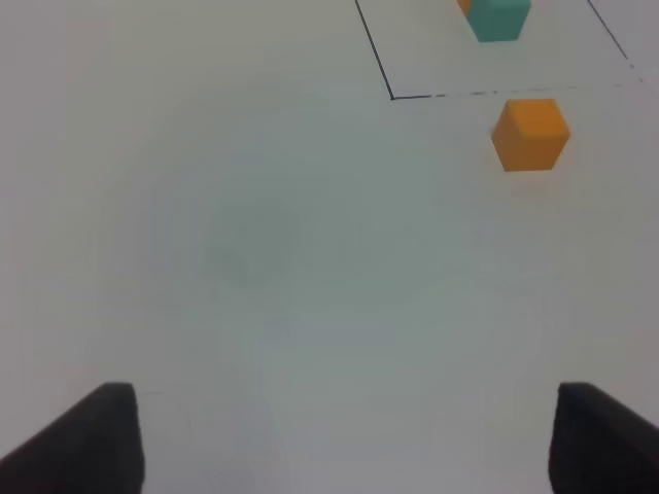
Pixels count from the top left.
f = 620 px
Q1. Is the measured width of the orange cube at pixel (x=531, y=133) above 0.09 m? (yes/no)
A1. no

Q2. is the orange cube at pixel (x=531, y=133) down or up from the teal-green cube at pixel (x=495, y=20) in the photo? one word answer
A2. down

